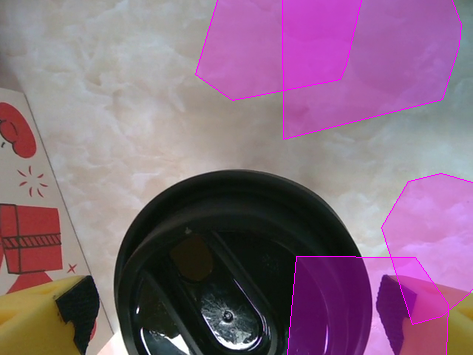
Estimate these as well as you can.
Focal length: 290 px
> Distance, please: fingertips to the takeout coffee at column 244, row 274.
11 mm, roughly.
